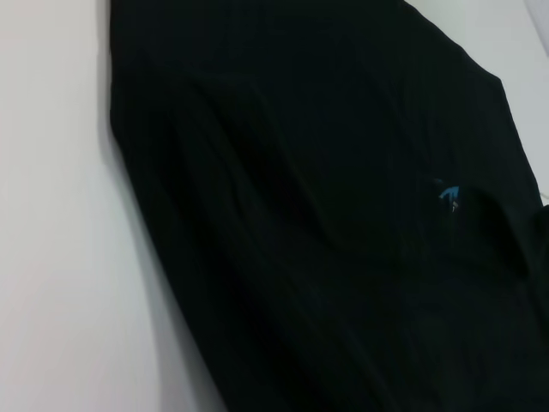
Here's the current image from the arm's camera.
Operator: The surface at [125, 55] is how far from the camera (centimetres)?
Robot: 23.3 cm
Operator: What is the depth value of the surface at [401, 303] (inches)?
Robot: 12.0 in
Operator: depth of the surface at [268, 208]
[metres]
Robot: 0.259 m
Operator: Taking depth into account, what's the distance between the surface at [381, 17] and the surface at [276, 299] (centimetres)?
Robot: 32.9 cm
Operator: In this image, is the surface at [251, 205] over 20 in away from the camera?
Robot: no
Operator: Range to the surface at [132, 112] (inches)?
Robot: 8.8 in
